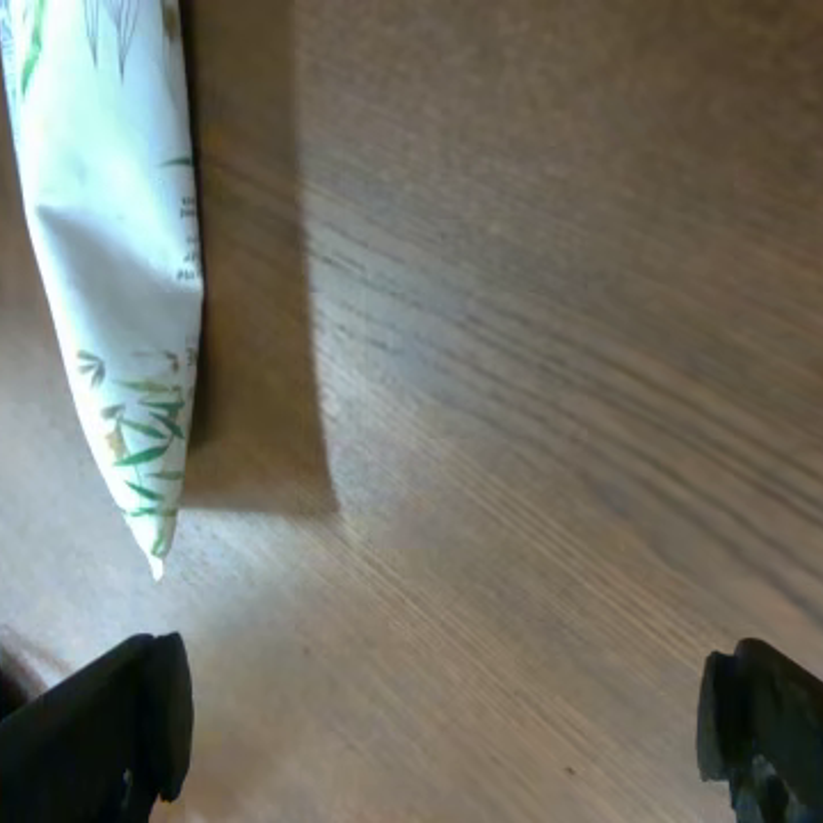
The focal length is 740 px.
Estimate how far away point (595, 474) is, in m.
0.184
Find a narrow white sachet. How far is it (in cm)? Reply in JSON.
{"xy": [92, 49], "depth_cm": 20.6}
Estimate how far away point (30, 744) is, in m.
0.068
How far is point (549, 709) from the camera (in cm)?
20.4
